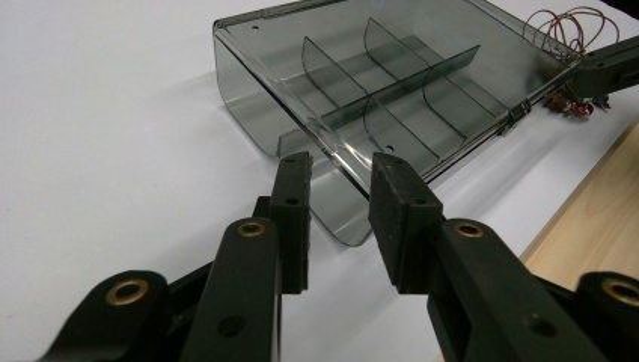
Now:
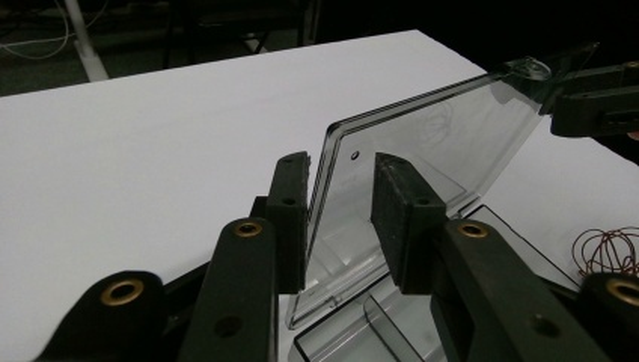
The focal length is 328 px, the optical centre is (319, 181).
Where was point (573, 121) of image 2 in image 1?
moved
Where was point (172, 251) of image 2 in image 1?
[103, 17]
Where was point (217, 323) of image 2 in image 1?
on the gripper
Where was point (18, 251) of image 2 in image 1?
out of view
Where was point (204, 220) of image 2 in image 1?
[139, 0]
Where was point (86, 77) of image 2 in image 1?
out of view
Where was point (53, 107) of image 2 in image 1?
out of view
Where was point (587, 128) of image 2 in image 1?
moved
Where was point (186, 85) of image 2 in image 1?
out of view
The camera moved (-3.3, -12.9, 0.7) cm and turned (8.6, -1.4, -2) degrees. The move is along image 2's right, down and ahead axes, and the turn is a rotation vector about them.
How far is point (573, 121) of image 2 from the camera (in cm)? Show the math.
Match in image 1: it moved, so can't triangulate
Depth ≈ 17.3 cm
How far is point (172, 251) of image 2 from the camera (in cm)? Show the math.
Match in image 1: (103, 17)
Lens distortion: small
Without the rotation = (103, 17) rotated by (-8.6, 1.4, 2) degrees = (131, 70)
Shift in y = 70 − 251 = -181 px
Pixels from centre = 70 − 181 = -111 px
Depth = (focal length × move down − pixels from centre × move ahead) ÷ shift = (328 × (-12.9) − (-111) × 0.7) ÷ (-181) = (-4231.2 − (-77.7)) ÷ (-181) = -4153.5 ÷ (-181) = 22.9 cm
